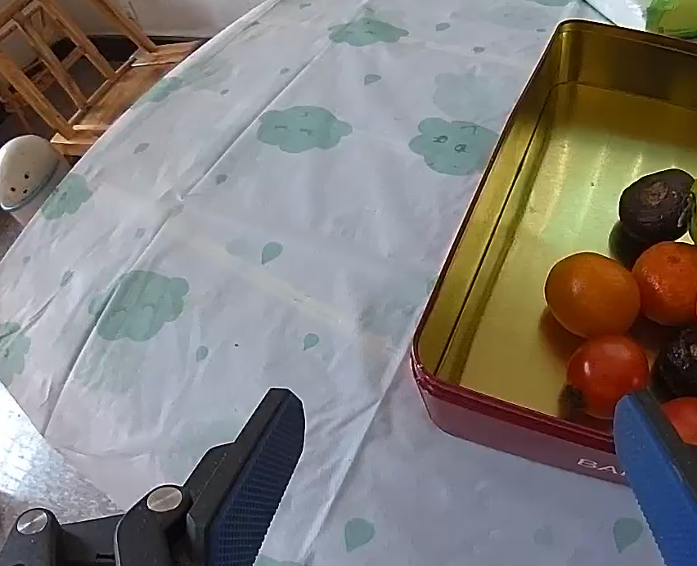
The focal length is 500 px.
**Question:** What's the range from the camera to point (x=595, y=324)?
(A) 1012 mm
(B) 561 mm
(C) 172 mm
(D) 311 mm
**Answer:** C

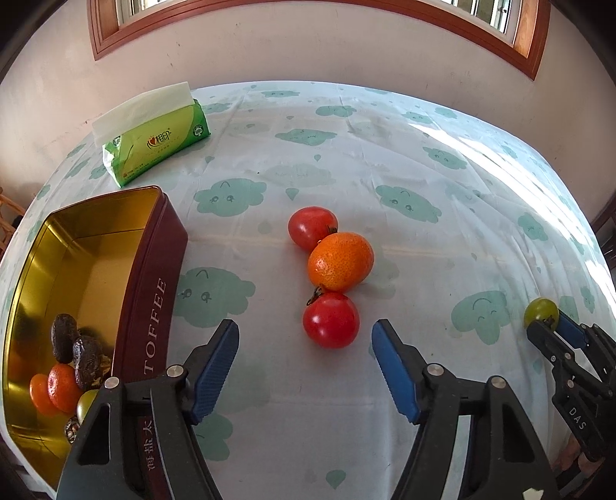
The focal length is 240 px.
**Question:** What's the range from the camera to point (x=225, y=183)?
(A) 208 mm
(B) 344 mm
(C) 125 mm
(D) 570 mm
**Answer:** A

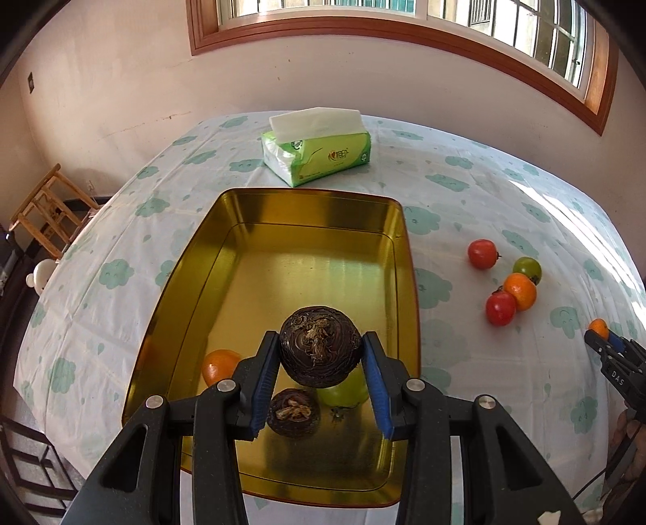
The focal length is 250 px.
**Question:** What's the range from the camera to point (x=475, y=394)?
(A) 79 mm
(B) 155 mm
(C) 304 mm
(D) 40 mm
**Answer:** B

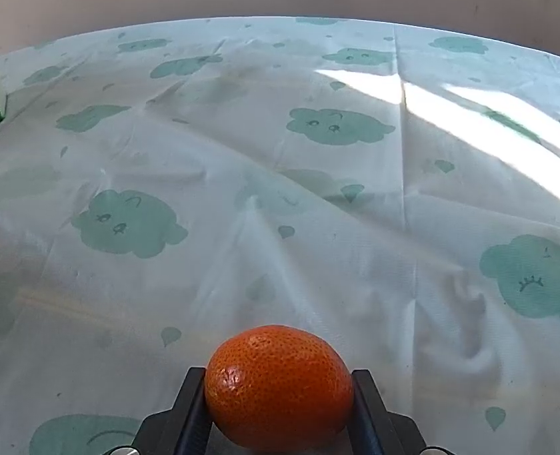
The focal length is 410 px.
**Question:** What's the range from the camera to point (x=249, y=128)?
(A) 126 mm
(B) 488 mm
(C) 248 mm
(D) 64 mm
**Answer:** C

